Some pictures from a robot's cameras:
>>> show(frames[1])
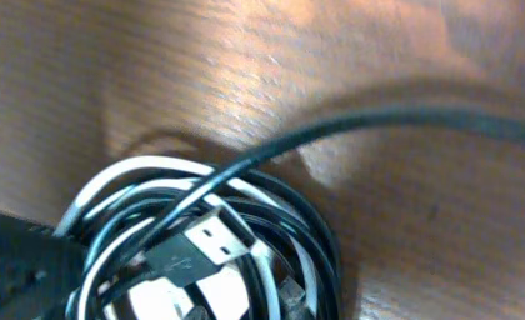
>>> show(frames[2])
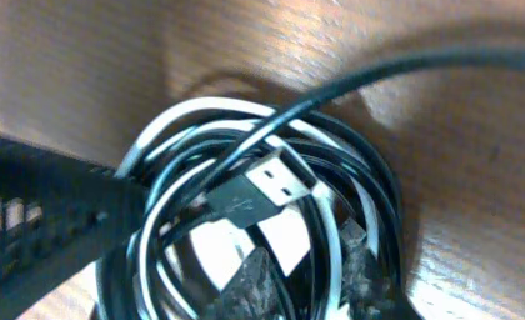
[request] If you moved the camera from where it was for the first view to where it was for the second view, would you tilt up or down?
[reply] down
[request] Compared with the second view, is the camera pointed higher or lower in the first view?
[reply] higher
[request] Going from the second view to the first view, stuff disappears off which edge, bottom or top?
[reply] bottom
